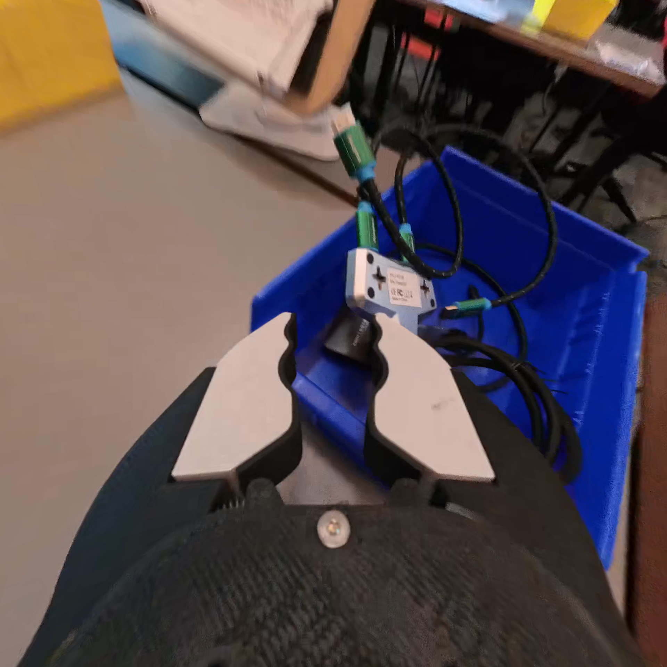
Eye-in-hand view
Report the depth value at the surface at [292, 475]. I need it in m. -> 0.214 metres
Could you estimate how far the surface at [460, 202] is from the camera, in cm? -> 31.7 centimetres
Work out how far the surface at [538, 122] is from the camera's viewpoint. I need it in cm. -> 225.0 centimetres
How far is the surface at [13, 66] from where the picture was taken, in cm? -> 33.3 centimetres
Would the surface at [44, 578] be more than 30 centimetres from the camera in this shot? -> no
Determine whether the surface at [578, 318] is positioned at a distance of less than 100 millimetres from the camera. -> no
